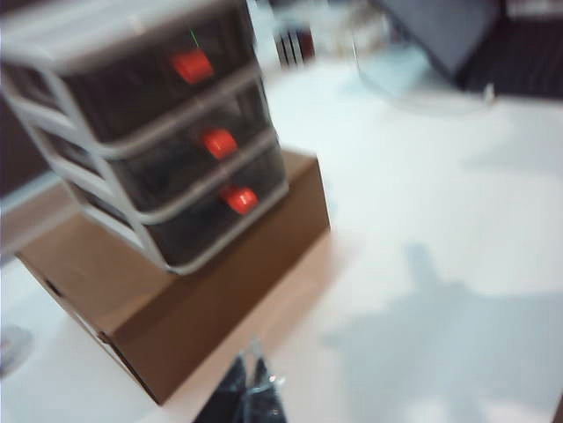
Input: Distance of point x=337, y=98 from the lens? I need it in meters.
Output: 0.661 meters
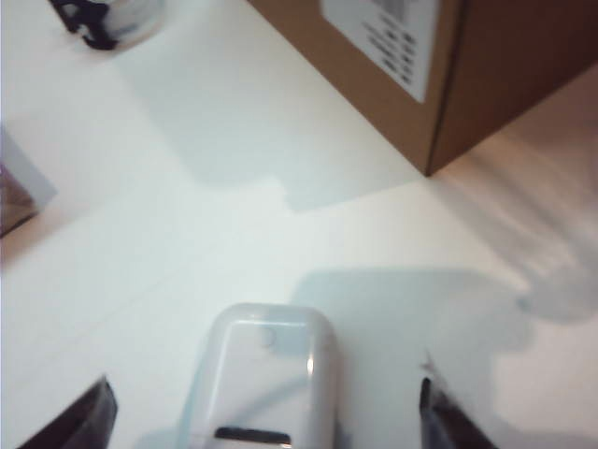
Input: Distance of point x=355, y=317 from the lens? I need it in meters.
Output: 0.153 meters
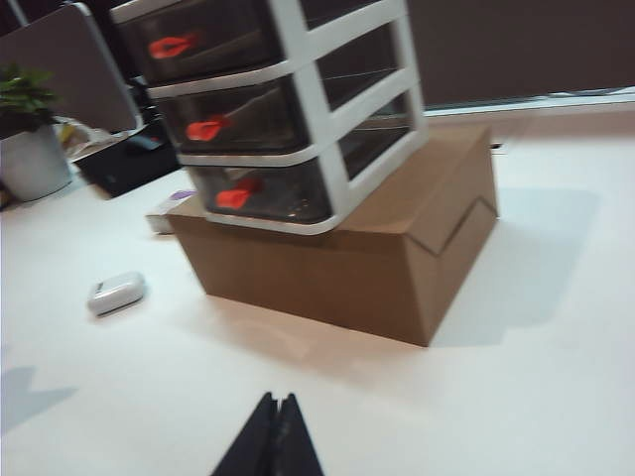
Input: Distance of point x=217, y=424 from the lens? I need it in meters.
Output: 0.297 meters
